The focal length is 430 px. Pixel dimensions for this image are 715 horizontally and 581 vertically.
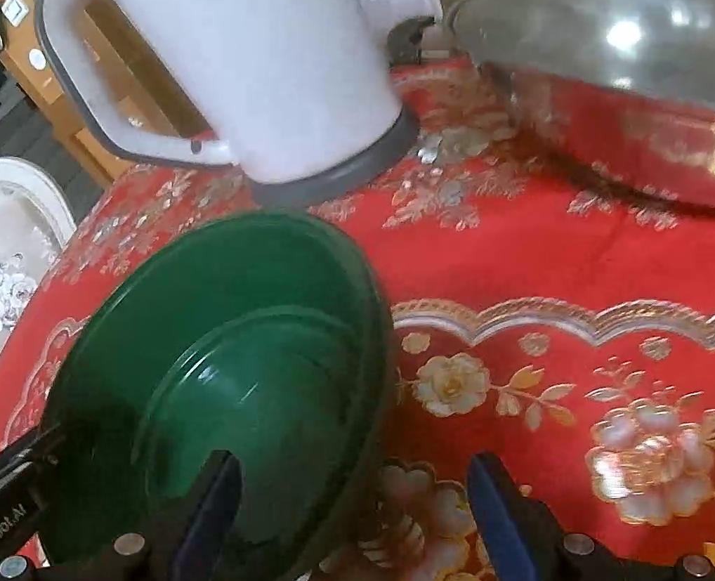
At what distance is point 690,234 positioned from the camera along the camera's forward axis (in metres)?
0.16

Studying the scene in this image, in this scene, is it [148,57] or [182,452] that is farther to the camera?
[148,57]

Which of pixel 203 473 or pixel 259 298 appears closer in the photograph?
pixel 203 473

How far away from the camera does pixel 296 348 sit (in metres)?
0.21

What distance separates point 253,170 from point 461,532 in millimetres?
256

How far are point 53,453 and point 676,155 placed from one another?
0.913 feet

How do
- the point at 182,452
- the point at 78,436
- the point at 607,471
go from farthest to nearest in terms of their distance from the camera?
the point at 182,452 > the point at 78,436 > the point at 607,471

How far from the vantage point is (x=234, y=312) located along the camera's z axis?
0.21 meters

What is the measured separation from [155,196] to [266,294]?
0.32 metres

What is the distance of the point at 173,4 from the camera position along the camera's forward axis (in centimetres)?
18.7

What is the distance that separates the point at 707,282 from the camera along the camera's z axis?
0.14 m

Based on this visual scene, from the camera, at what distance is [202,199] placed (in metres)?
0.37

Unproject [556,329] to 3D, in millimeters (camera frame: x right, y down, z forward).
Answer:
(81, 14, 163)

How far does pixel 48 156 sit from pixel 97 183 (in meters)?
2.03

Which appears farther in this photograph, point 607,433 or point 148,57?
point 148,57

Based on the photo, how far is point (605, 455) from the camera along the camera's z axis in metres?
0.12

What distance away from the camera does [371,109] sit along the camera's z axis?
0.862 ft

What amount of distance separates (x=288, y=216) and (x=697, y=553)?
0.647 feet

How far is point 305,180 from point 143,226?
217mm

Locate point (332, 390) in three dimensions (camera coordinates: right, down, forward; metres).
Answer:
(-0.011, 0.044, 0.187)

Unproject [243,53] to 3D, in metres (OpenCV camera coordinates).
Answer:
(-0.064, -0.138, 0.216)

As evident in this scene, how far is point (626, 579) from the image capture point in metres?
0.06

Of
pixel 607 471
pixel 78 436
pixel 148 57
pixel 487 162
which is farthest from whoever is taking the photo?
pixel 148 57
